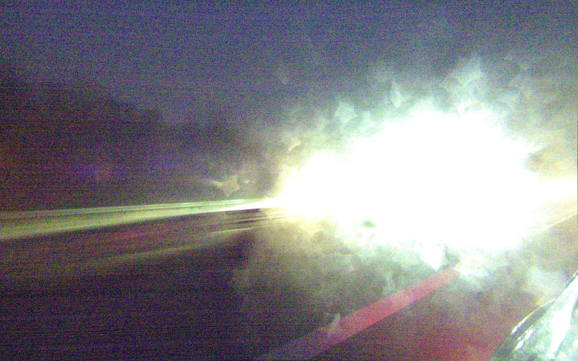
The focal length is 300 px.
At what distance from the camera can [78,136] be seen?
74.0 feet

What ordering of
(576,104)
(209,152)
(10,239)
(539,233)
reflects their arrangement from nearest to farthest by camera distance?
(10,239)
(539,233)
(209,152)
(576,104)

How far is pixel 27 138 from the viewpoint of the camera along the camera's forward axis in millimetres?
19911

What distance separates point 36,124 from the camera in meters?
20.2

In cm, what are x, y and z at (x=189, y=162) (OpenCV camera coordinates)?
(-1195, -177, 3736)

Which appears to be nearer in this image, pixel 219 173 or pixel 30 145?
pixel 30 145

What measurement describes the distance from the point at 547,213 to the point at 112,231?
16.2m

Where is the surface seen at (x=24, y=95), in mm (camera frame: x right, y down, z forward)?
(-21099, -6331, 24196)

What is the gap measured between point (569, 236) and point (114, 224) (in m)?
11.5

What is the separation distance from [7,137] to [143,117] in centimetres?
1290

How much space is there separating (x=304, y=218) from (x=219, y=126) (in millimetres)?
29872

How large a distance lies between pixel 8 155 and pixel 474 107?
2736 cm

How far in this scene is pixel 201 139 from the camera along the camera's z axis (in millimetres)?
33002

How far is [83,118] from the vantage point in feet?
76.5

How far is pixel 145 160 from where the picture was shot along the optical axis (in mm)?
27297

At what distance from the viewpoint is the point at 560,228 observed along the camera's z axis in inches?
349

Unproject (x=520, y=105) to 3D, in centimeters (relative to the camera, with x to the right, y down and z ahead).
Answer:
(178, -52, 226)

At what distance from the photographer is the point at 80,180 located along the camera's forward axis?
23.1 metres

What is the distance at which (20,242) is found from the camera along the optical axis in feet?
19.6

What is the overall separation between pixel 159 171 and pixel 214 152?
6756mm

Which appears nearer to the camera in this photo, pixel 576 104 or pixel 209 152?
pixel 209 152

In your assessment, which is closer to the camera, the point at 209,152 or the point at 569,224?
the point at 569,224

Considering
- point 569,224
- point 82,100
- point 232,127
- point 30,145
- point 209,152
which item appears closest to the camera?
point 569,224
